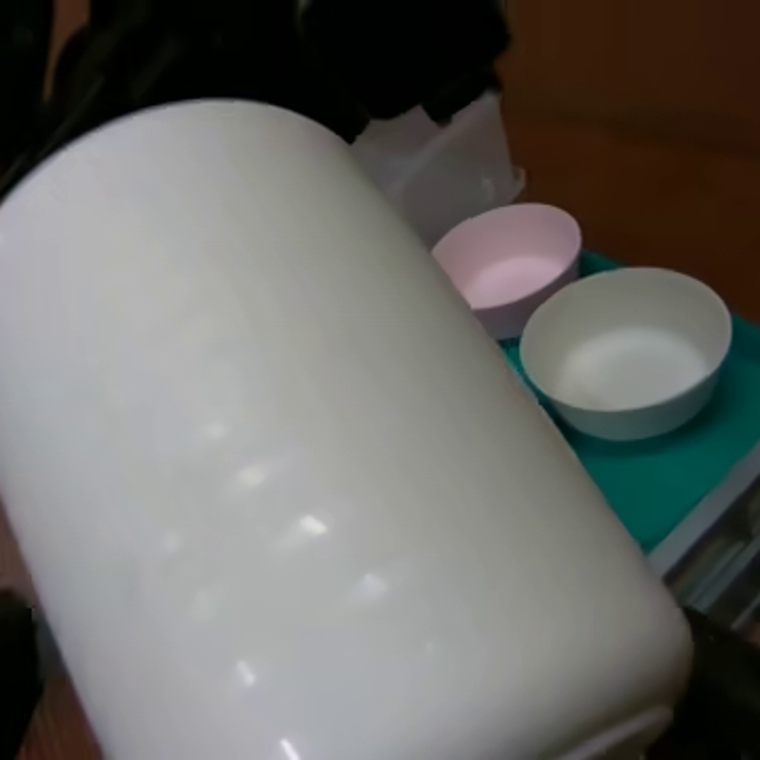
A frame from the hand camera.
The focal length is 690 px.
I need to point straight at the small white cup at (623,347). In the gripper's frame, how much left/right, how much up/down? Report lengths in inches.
Move the gripper 7.3 inches to the right and 3.6 inches down.
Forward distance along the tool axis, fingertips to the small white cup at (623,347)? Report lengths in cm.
About 33.5 centimeters, forward only.
